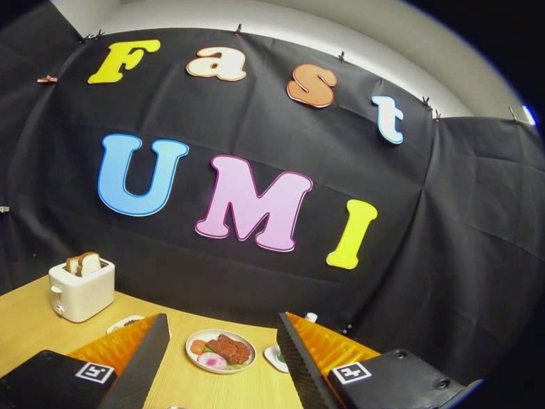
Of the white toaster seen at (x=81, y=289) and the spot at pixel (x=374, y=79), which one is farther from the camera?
The spot at pixel (x=374, y=79) is farther.

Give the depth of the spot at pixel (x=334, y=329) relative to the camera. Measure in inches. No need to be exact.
Looks like 33 in.

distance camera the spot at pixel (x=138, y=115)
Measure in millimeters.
Its depth is about 611 mm.

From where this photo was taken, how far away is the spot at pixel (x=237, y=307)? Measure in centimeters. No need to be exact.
I'd estimate 74 cm.

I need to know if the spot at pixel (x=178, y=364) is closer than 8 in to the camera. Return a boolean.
False

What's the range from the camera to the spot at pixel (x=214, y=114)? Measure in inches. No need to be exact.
It's 26 in away.

